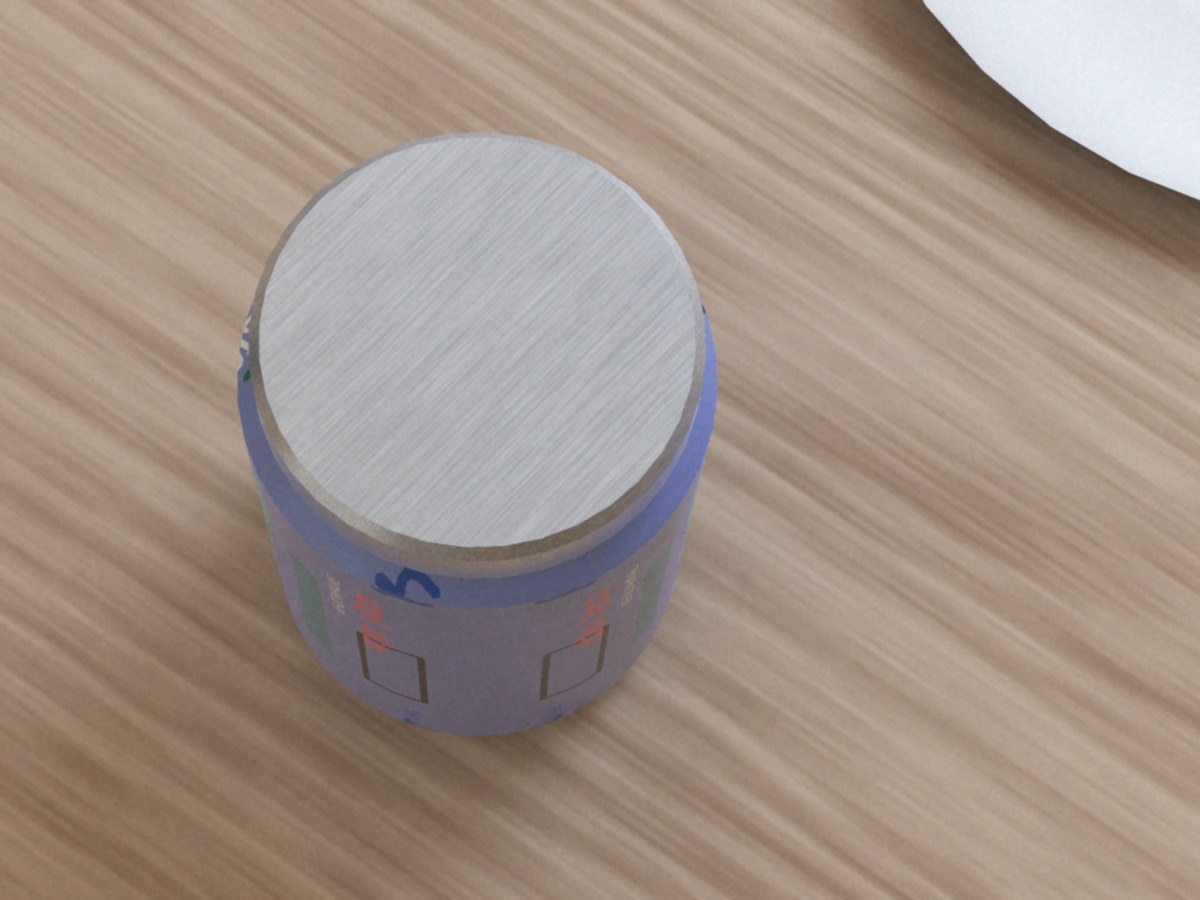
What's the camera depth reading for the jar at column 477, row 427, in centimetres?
47.3 cm

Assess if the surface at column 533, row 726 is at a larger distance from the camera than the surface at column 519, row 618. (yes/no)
yes

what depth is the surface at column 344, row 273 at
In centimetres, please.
48.1 cm

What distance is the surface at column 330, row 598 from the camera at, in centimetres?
51.4 cm

